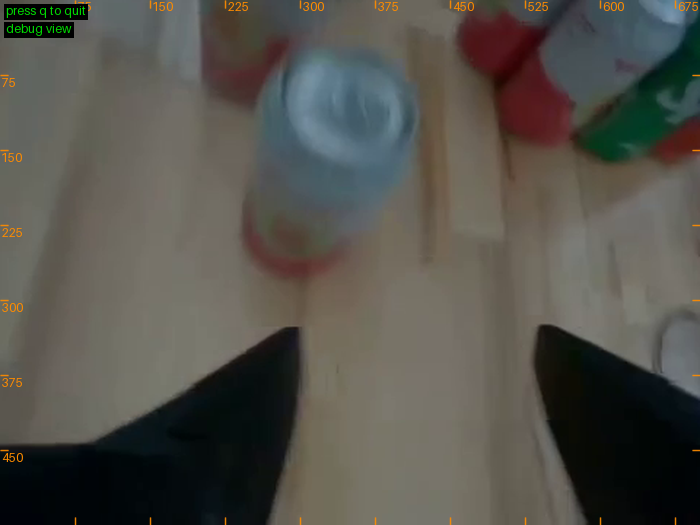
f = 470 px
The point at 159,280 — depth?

Around 0.252 m.

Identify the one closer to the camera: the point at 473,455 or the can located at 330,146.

The can located at 330,146.

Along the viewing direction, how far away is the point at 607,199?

Around 0.361 m.

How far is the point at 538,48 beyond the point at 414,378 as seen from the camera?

Around 0.047 m.

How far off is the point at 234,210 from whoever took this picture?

Around 0.276 m.

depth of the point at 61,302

Around 0.237 m.

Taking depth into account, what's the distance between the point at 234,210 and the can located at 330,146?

Around 0.118 m.

